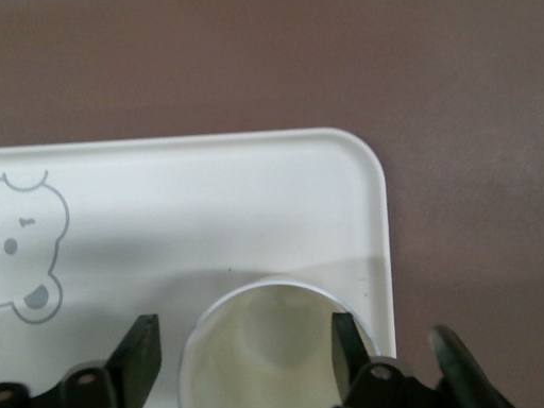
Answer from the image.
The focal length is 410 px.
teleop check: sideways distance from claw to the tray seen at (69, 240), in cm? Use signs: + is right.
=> -10.7
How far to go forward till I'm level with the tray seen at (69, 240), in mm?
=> 79
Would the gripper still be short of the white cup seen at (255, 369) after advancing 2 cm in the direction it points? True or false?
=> true
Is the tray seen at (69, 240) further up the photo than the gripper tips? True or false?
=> true
